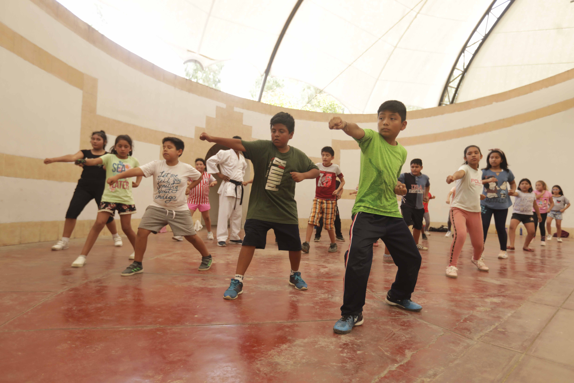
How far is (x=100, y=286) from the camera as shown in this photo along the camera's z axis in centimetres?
281

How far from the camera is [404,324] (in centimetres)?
214

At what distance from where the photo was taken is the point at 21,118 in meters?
4.98

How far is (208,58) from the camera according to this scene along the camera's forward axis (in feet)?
36.2

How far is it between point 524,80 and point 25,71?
52.8 feet

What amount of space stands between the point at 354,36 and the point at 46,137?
11323mm

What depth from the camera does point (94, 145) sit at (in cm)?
454

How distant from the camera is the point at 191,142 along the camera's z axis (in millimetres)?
8484

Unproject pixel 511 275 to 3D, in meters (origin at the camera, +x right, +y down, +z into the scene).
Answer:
(2.59, 0.97, 3.91)

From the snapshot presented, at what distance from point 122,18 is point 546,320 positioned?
33.3ft

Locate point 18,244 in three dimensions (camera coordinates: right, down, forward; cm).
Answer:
(-397, 78, 501)

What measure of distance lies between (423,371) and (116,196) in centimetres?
383

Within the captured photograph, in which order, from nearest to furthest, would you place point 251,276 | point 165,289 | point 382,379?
point 382,379 < point 165,289 < point 251,276

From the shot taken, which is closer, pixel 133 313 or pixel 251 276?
pixel 133 313

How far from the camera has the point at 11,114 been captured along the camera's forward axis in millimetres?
4840

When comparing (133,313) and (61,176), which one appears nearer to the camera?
(133,313)

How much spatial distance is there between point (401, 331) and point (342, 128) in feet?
4.23

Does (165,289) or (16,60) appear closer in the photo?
(165,289)

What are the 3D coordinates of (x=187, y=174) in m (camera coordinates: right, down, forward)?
(-1.10, -0.19, 3.72)

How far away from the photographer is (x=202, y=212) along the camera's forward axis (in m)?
6.75

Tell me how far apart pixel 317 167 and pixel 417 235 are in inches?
118

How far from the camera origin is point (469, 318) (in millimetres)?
2299

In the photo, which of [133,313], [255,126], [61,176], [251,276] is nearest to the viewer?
[133,313]
